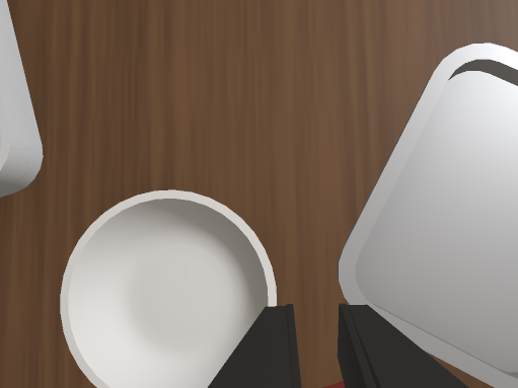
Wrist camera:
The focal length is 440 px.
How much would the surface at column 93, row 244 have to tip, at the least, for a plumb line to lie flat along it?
30 deg
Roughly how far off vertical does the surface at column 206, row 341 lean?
84 deg
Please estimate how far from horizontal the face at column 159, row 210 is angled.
55 deg
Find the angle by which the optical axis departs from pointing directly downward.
12 deg
